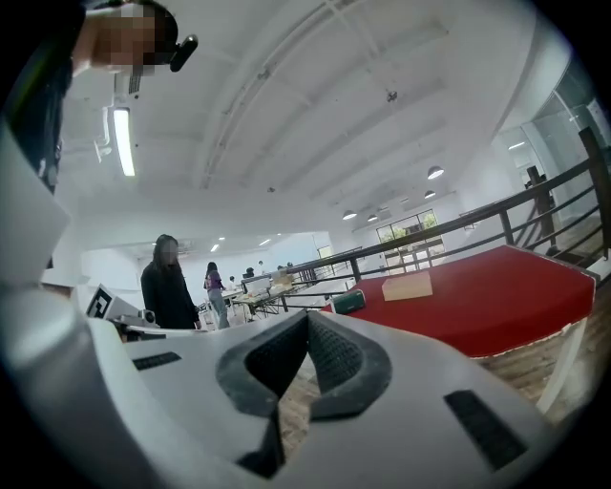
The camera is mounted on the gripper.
> How far does pixel (194, 193) lie from the point of view of this shot in m?
3.16
> Depth check: which is nearer the camera, pixel (342, 311) or pixel (281, 129)?
pixel (342, 311)
> Determine the distance from pixel (337, 142) to pixel (194, 193). (in m)
4.08
> What's the camera depth reading for pixel (337, 142) in m?
3.44
